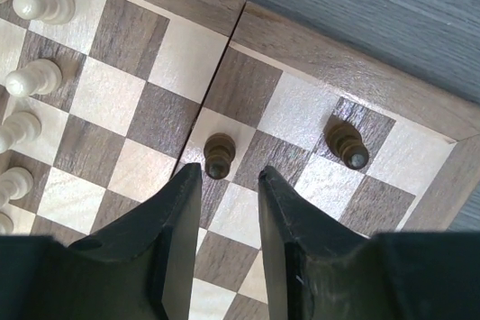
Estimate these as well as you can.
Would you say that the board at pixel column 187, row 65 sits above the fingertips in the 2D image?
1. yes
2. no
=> 1.
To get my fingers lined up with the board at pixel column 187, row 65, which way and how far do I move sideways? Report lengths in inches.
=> Left 0.7in
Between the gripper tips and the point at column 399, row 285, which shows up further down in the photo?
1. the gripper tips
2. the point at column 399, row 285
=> 2.
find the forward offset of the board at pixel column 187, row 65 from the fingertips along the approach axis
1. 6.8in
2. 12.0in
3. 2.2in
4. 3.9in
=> 3.
